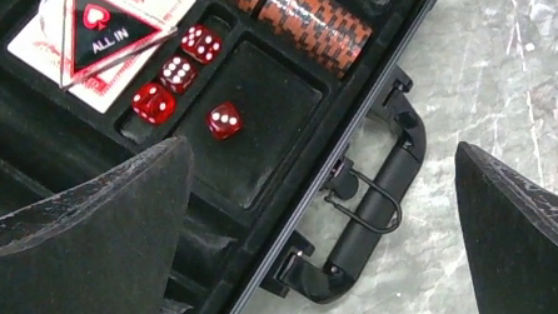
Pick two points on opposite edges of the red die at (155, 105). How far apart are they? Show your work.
Physical size ≈ 2.4 cm
Endpoints: (139, 89), (168, 118)
Apparent size = √((168 - 139)² + (118 - 89)²) = 41 px
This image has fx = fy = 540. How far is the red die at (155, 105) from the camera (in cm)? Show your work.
Distance from the camera = focal length × physical size / apparent size = 540 × 2.4 / 41 = 31.6 cm
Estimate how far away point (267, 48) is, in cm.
35.4
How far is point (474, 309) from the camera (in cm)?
37.2
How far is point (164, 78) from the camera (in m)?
0.327
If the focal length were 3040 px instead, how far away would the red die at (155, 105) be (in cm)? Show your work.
Distance from the camera = focal length × physical size / apparent size = 3040 × 2.4 / 41 = 178.0 cm
